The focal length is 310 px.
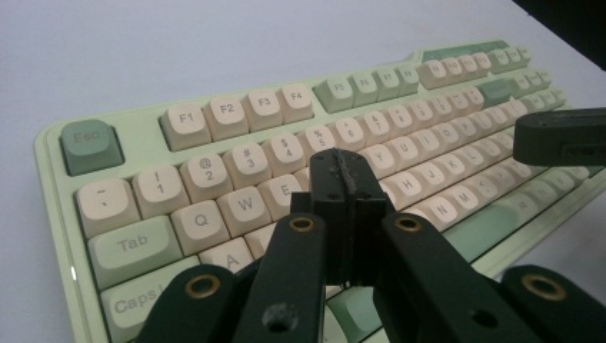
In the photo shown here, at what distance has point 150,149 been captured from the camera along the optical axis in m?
0.133

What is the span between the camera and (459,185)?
17.2cm

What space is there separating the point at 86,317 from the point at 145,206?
0.039 m

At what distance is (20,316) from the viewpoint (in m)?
0.114

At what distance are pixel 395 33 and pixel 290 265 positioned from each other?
0.309 metres

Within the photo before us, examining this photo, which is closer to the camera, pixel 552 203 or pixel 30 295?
pixel 30 295

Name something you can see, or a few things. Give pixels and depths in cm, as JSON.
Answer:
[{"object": "keyboard", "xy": [215, 122], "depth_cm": 14.0}]

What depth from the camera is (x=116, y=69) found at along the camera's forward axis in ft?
0.625

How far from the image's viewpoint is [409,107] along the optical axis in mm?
187

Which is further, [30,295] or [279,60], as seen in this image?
[279,60]

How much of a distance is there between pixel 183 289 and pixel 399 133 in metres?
0.150

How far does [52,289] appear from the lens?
12.1 cm

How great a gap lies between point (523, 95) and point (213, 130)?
0.243 m

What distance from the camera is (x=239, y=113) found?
14.4cm

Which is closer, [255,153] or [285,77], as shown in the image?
[255,153]

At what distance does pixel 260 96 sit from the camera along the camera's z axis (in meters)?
0.153

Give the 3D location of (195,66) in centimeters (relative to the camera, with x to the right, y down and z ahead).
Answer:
(-7.3, -7.2, 21.0)

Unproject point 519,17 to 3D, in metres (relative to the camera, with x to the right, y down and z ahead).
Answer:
(0.303, -0.216, 0.431)
